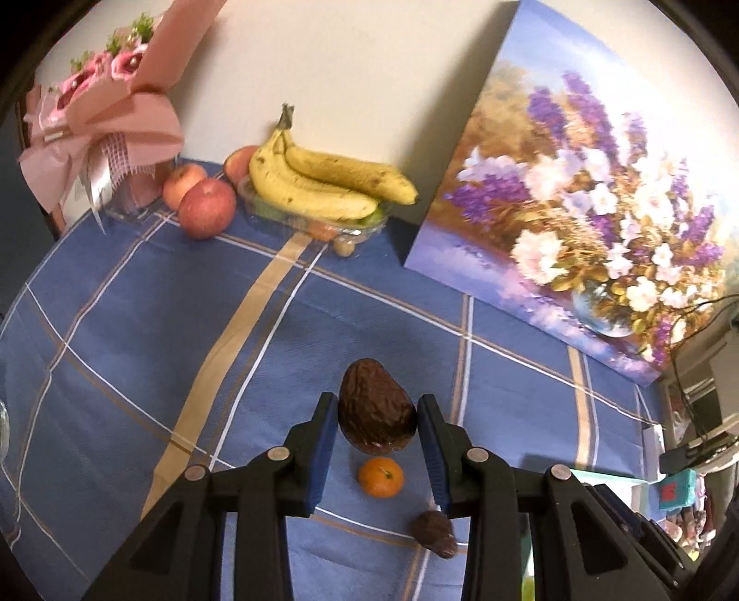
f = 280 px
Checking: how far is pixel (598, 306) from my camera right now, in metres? Approx. 0.317 m.
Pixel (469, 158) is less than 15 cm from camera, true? Nope.
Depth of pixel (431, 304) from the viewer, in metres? Approx. 0.333 m.
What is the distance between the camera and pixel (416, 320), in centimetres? Approx. 31.4 cm.
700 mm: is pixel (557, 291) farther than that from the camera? Nope.
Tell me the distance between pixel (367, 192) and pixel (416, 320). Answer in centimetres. Approx. 16.0 cm.
